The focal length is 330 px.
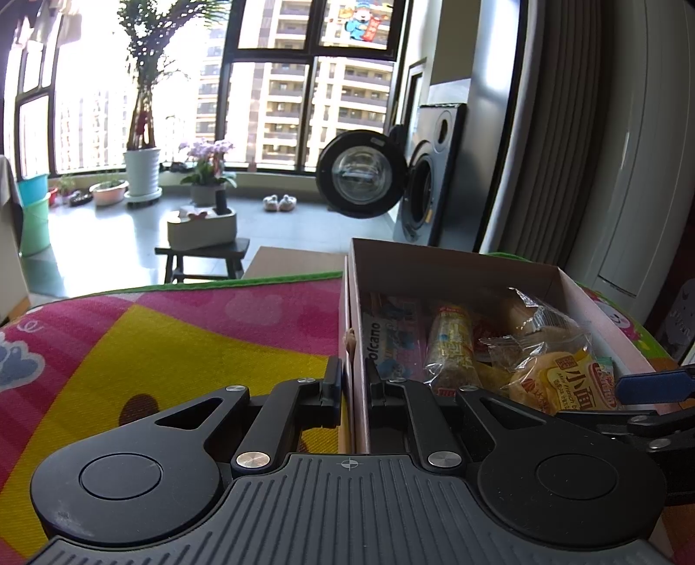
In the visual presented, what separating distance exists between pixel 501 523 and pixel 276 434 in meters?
0.05

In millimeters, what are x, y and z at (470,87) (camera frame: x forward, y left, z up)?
(978, -455, 735)

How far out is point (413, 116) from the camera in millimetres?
1810

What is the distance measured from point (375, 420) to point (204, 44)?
9.353 feet

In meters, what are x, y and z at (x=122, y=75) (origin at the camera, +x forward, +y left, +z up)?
(1.845, 1.940, 1.817)

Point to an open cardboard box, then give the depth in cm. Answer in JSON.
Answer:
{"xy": [435, 265], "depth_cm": 24.0}

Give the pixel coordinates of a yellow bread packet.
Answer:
(560, 378)

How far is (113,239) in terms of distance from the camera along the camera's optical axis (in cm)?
152.7

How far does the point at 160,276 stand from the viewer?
1.29m

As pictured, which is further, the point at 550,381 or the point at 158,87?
the point at 158,87

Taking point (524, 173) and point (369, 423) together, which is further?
point (524, 173)

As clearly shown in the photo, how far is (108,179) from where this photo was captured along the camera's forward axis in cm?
220.2

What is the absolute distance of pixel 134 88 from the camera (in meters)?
1.69

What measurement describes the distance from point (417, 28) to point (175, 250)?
2.08 m

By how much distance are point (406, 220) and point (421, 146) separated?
1.341 ft

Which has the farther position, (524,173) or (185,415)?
(524,173)

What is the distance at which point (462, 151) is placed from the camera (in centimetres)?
107.6

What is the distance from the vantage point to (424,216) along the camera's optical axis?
143.0cm

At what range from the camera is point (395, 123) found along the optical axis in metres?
2.22
